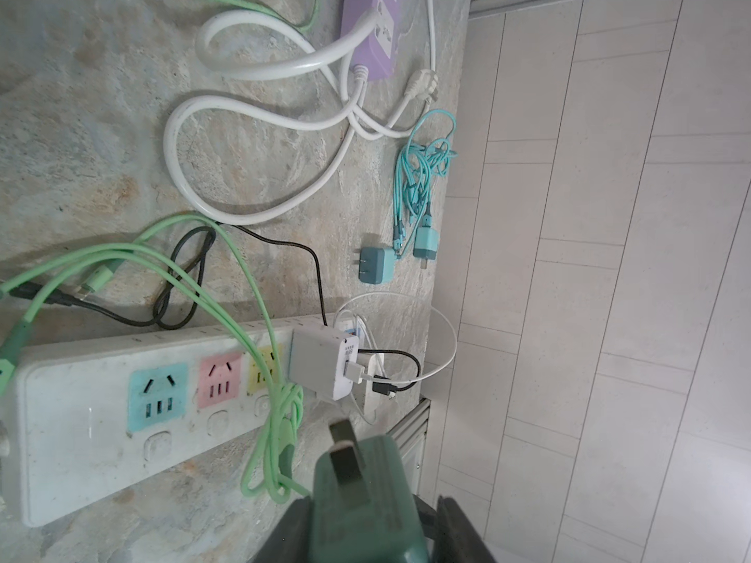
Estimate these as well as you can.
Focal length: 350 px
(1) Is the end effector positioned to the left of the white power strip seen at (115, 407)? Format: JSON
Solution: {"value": false}
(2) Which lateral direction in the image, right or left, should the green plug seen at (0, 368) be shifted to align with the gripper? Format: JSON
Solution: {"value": "right"}
